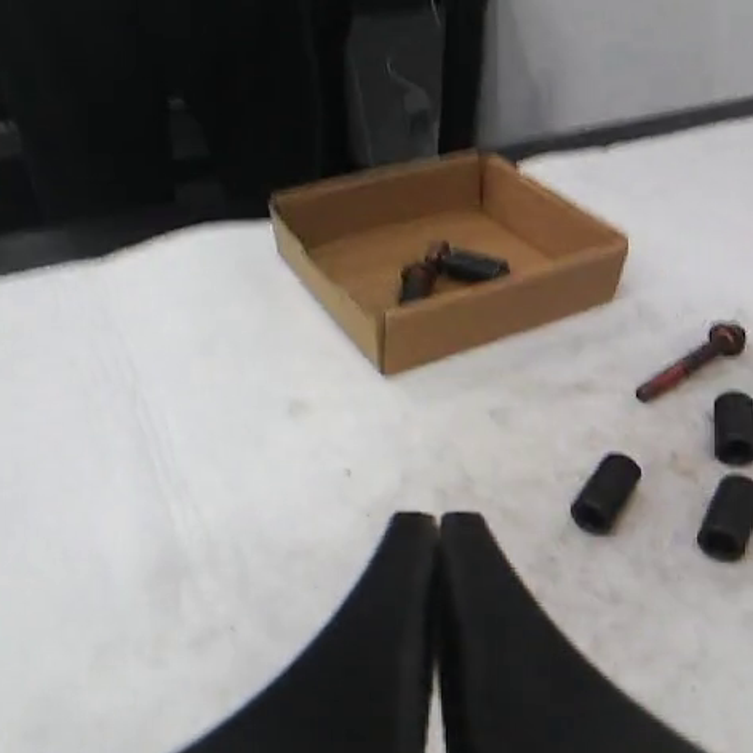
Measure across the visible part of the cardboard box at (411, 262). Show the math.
Actual size ≈ 16.4 cm
Endpoints: (311, 289), (589, 215)
Size in the image = sqrt((589 - 311)^2 + (289 - 215)^2) = 288 px
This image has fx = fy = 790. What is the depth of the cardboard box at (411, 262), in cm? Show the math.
Distance from the camera = focal length * actual size / size in the image = 790 * 16.4 / 288 = 45.0 cm
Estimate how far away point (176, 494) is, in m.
0.314
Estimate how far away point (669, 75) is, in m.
1.069
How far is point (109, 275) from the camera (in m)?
0.443
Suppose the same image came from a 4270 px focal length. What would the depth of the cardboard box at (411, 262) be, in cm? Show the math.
Distance from the camera = focal length * actual size / size in the image = 4270 * 16.4 / 288 = 243.2 cm
